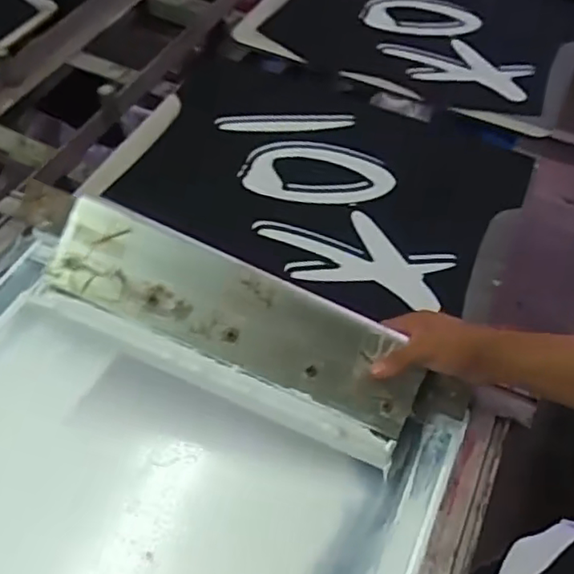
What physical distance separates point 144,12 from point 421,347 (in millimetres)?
987

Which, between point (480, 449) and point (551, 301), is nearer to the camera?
point (480, 449)

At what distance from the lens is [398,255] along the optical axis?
76.1cm

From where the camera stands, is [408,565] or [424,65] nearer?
[408,565]

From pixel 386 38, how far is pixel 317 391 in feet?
2.488

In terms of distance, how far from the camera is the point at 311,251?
766 millimetres

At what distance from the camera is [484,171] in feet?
3.159

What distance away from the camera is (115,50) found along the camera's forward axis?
1.335 m

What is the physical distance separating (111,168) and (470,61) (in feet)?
2.119

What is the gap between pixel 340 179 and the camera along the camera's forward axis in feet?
2.748

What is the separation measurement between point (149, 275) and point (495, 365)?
0.317 metres

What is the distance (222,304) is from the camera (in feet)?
1.787

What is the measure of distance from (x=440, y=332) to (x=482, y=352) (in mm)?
45

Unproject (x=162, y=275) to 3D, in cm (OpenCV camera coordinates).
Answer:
(-11.5, -1.1, 54.6)

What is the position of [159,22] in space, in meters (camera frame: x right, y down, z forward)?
(-0.265, -0.548, 1.232)

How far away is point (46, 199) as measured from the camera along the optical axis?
0.560 metres

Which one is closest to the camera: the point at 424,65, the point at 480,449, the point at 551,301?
the point at 480,449

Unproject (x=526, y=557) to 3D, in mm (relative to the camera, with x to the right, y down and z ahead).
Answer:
(225, 255, 559)

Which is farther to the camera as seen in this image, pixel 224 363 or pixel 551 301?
pixel 551 301

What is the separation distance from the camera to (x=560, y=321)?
1.807 meters

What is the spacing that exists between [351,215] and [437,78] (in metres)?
0.376

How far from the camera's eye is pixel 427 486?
570 mm

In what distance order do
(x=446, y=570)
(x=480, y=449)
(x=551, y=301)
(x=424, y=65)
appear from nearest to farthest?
1. (x=446, y=570)
2. (x=480, y=449)
3. (x=424, y=65)
4. (x=551, y=301)
